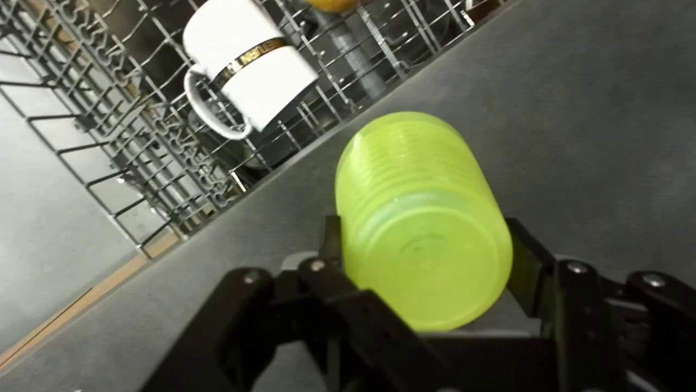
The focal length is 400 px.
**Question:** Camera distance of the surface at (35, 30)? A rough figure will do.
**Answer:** 13 inches.

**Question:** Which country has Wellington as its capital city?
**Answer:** Wellington is the capital city of New Zealand.

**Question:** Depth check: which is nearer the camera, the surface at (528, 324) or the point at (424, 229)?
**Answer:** The point at (424, 229).

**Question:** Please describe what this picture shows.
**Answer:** The picture shows a black gripper holding a translucent yellow-green cup above a dark grey surface, beside a metal wire rack containing a white mug with a dark and gold band.

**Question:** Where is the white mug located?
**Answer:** The white mug is in the wire rack.

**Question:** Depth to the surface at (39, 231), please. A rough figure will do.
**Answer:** 42 inches.

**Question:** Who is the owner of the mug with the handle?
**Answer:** It is not possible to tell from the photo who owns the mug.

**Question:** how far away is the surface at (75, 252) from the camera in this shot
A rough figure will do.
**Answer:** 43 inches.

